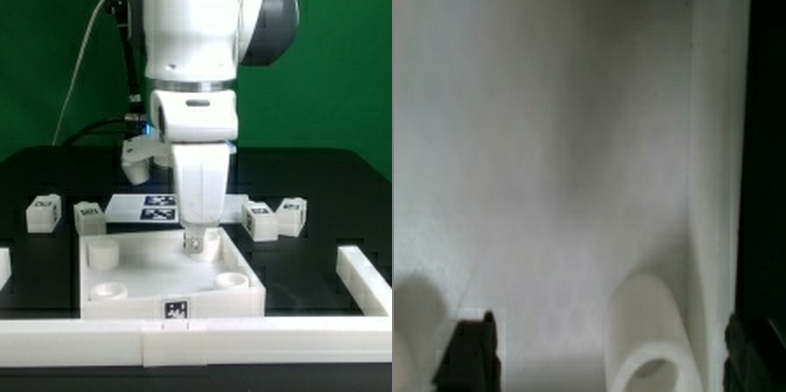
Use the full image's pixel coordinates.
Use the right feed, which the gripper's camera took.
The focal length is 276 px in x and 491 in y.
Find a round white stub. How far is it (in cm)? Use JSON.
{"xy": [653, 342], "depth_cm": 9.3}
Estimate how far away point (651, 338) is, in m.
0.094
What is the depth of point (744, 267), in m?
0.119
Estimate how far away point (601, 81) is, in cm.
10.2
